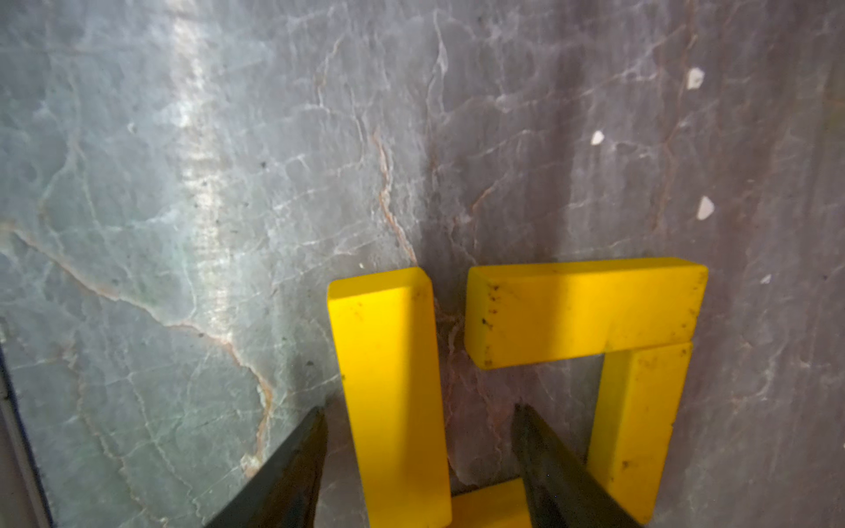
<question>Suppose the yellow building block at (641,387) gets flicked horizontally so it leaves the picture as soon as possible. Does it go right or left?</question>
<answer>right</answer>
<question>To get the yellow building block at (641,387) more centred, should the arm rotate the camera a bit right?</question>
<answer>yes</answer>
